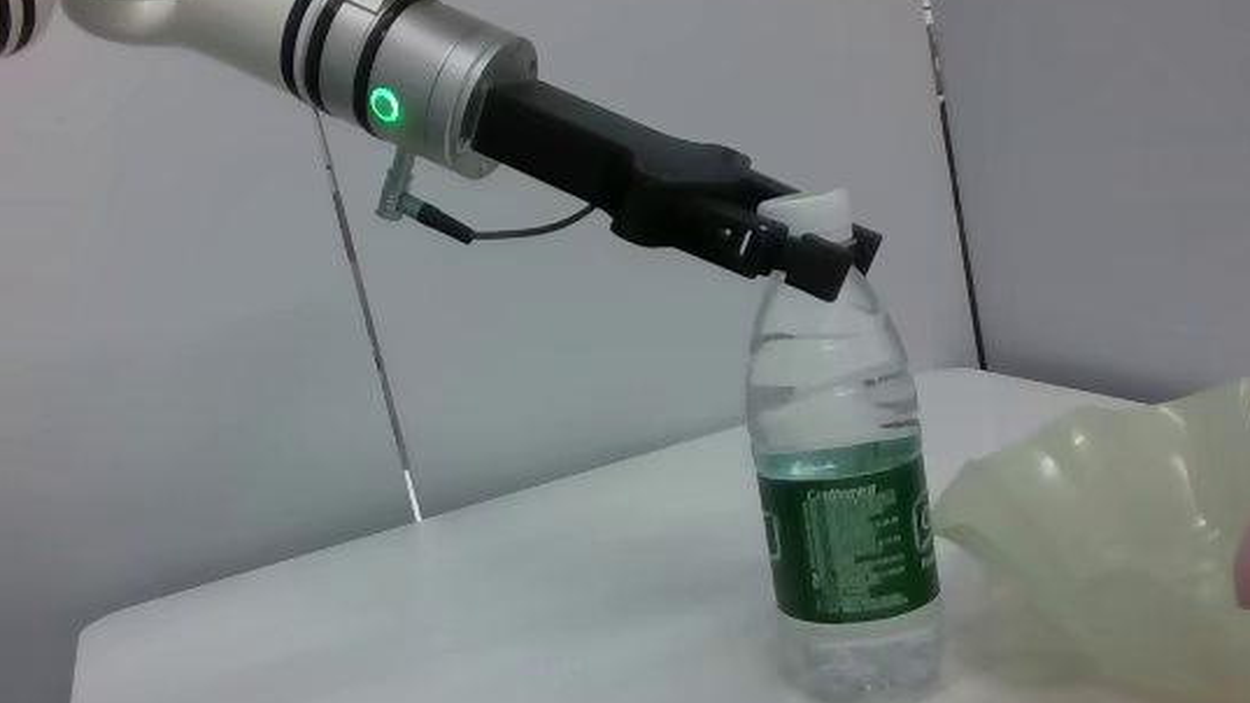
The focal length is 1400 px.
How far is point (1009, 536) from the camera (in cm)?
54.4
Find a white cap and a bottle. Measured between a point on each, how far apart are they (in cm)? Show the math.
White cap: pixel (825, 215), depth ~ 47.8 cm
Bottle: pixel (834, 413), depth ~ 49.1 cm
Gap across the image ~ 6.7 cm
Depth gap = 49.1 - 47.8 = 1.3 cm
Distance = sqrt(gap across the image**2 + depth gap**2) = sqrt(6.7**2 + 1.3**2) = 6.8 cm
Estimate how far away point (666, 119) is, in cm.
89.1
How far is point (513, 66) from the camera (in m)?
0.510
